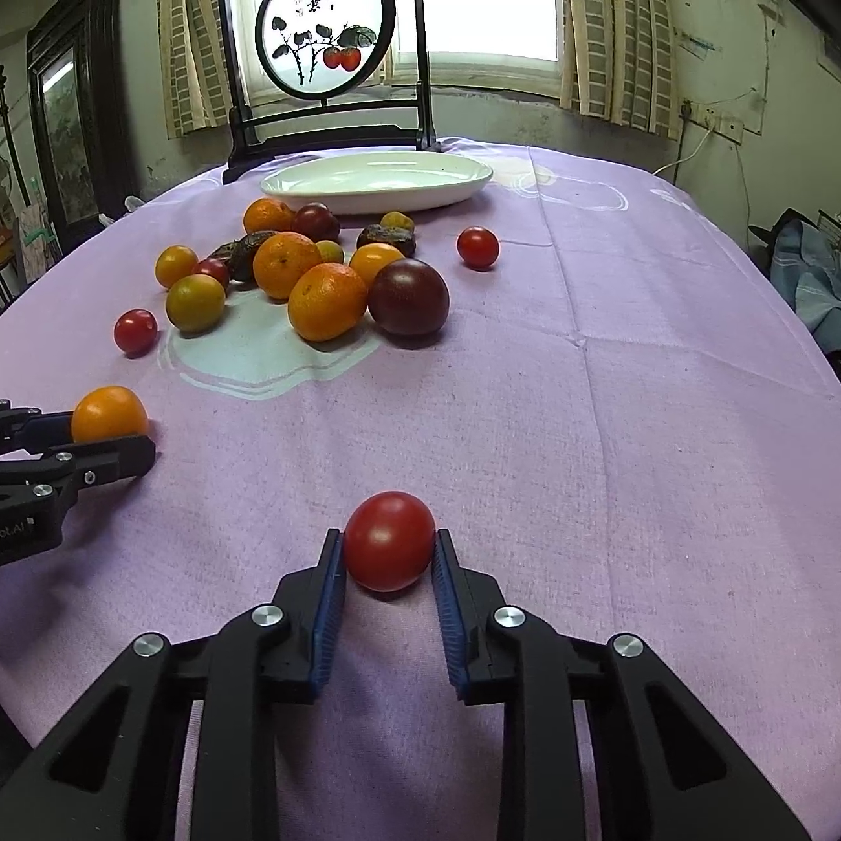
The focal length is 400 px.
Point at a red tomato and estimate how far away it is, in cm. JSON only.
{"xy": [388, 535], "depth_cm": 10.4}
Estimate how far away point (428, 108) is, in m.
0.45
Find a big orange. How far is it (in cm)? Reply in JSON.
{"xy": [327, 299], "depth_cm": 18.5}
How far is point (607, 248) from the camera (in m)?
0.27
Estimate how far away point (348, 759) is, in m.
0.08
